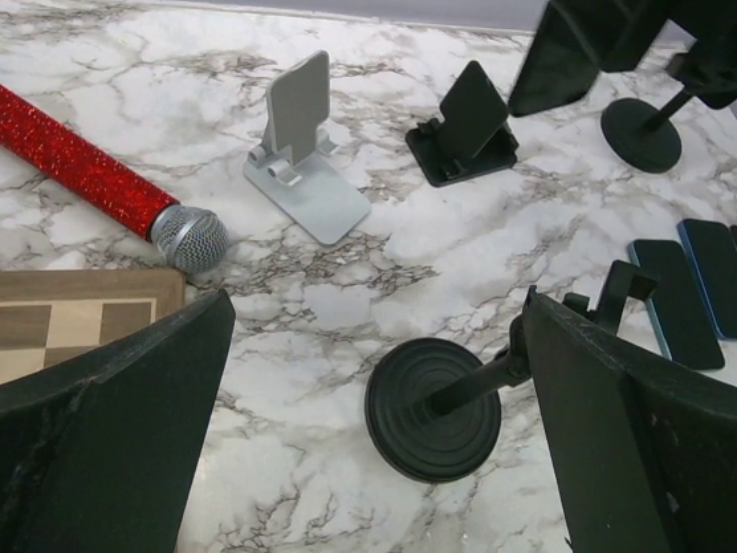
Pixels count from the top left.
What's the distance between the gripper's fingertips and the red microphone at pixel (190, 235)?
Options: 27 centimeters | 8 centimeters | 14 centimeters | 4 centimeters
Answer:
27 centimeters
